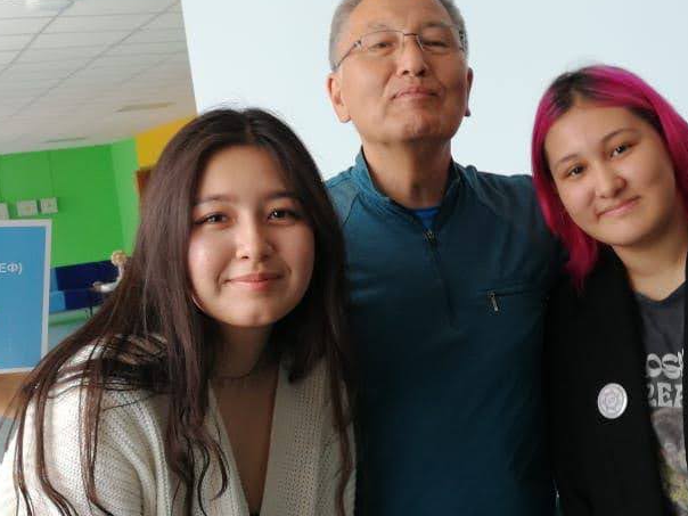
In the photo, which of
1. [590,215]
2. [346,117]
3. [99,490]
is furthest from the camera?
[346,117]

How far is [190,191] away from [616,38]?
1.84 metres

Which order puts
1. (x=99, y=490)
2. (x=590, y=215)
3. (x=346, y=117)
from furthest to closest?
(x=346, y=117) > (x=590, y=215) > (x=99, y=490)

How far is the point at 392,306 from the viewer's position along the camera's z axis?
1.56m

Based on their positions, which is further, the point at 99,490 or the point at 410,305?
the point at 410,305

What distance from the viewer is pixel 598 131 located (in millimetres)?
1412

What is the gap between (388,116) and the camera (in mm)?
1584

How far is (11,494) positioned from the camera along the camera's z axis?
1241 mm

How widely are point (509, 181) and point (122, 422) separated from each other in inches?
32.1

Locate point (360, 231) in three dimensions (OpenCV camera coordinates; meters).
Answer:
(0.03, -0.04, 1.64)

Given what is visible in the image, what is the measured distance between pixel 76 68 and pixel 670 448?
775 cm

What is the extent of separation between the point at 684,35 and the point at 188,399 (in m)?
1.84

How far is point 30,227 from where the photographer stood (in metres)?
1.49

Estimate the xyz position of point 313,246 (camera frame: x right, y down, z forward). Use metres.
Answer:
(-0.04, -0.02, 1.36)

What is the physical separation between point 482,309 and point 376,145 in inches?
11.9

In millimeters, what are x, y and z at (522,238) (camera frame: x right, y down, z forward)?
(279, -30, 1631)

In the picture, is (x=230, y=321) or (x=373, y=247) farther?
(x=373, y=247)

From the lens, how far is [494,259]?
1598 mm

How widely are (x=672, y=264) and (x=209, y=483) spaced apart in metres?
0.69

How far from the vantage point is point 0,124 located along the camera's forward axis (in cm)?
1197

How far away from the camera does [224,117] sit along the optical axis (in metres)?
1.36

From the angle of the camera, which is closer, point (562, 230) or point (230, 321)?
point (230, 321)

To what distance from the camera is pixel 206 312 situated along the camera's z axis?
53.6 inches
